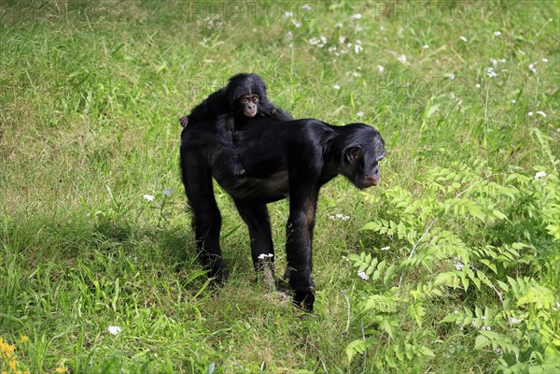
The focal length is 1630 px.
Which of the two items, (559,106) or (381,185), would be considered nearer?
(381,185)

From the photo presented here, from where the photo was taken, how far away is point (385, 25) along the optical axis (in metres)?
21.0

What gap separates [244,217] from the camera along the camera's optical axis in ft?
40.9

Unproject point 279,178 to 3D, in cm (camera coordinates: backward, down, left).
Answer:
(-1195, -6, 0)

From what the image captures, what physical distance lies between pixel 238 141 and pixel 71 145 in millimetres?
3189

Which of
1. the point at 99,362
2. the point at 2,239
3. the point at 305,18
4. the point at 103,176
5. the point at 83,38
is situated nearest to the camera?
the point at 99,362

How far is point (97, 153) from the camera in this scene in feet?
48.7

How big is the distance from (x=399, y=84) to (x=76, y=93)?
4.13 metres

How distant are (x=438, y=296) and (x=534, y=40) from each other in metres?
9.23

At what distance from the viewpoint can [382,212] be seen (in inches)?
532

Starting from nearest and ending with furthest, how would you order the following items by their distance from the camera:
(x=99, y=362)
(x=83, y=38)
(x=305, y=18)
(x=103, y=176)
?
(x=99, y=362), (x=103, y=176), (x=83, y=38), (x=305, y=18)

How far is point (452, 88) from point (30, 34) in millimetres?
4970

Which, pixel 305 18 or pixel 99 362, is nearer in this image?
pixel 99 362

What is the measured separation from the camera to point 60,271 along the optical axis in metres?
11.3

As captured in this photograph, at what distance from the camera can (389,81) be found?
1844cm

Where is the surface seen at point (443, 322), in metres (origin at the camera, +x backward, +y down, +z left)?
(-11.11, 0.92, -1.11)

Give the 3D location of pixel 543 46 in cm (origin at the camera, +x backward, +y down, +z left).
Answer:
(-2075, -178, -335)

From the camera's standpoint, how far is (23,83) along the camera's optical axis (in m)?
15.9

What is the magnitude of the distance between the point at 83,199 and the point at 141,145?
198cm

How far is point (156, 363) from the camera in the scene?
32.2 feet

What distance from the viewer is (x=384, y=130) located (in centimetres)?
1662

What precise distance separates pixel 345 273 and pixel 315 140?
152cm

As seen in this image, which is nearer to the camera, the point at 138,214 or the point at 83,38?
the point at 138,214
